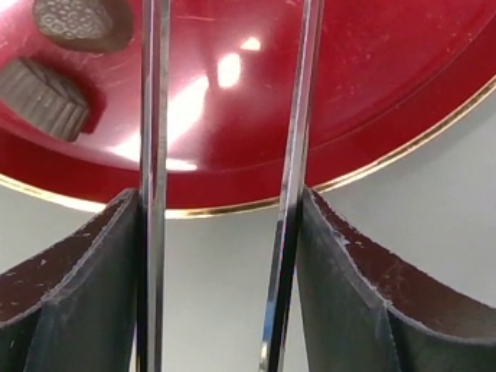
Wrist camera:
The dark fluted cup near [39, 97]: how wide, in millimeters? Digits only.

20

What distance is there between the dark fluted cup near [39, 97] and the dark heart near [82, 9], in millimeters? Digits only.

33

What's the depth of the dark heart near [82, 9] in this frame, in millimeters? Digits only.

191

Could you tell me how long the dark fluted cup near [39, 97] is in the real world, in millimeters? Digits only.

34

